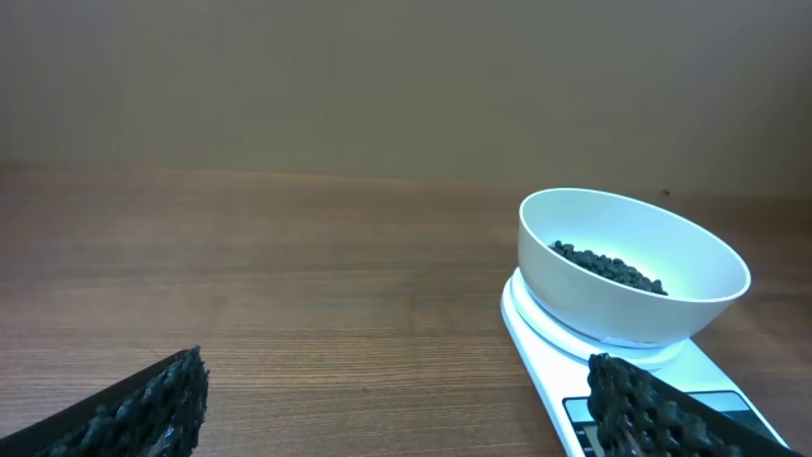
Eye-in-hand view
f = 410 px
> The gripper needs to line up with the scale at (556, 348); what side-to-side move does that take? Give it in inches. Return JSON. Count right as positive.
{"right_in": 4}
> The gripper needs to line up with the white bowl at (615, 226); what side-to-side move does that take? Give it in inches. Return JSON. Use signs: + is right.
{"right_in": 8}
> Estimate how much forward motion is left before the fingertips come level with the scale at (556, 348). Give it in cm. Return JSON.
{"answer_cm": 17}
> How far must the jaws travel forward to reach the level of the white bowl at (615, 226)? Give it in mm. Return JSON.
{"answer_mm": 284}
